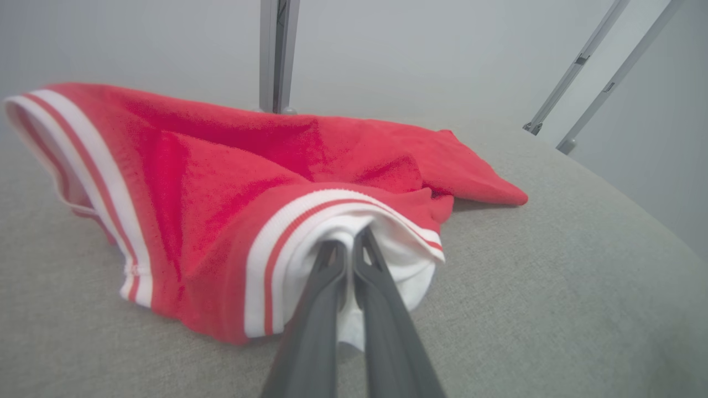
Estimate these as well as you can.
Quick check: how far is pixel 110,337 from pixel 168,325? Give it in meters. 0.025 m
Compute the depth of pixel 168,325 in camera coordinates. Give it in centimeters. 13.5 cm
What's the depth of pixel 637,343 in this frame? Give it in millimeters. 209 mm
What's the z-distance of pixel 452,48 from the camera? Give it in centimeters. 68.2 cm
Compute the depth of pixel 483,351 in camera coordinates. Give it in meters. 0.168 m
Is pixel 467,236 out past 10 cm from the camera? yes
